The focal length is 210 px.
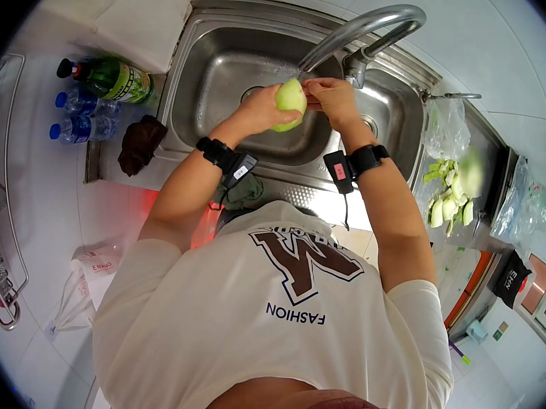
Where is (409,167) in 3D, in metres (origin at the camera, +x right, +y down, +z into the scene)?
(0.447, -0.127, 0.576)

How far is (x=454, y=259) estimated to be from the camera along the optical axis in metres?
0.986

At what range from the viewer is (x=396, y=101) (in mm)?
549

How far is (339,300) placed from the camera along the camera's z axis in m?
0.205

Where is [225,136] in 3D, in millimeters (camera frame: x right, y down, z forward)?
(-75, -108, 314)

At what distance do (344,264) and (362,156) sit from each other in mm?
163

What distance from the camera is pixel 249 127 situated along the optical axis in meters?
0.321

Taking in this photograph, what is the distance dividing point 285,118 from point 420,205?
0.517m

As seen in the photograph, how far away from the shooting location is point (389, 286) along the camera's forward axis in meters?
0.232

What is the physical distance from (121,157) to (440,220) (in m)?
0.955

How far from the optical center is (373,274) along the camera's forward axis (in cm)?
24.9

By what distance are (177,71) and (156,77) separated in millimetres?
121

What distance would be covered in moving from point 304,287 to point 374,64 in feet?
1.859

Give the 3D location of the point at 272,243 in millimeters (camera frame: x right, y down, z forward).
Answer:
(0, 53, 279)

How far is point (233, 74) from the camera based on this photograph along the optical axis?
57.7cm

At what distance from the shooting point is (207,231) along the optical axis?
684mm

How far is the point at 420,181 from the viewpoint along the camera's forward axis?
0.523 meters
